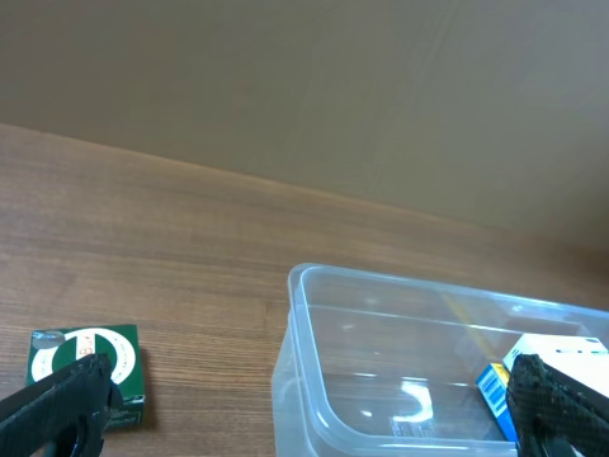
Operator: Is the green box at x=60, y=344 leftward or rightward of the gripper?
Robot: left
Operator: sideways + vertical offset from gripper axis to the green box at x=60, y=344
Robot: left 6.2 inches and down 4.1 inches
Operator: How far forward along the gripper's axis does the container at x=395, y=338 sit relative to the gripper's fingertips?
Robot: 7.3 inches
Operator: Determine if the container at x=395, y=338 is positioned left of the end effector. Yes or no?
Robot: no
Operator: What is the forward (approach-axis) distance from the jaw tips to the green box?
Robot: 5.0 inches
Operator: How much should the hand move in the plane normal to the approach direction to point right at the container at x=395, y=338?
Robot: right 2.6 inches and down 5.9 inches
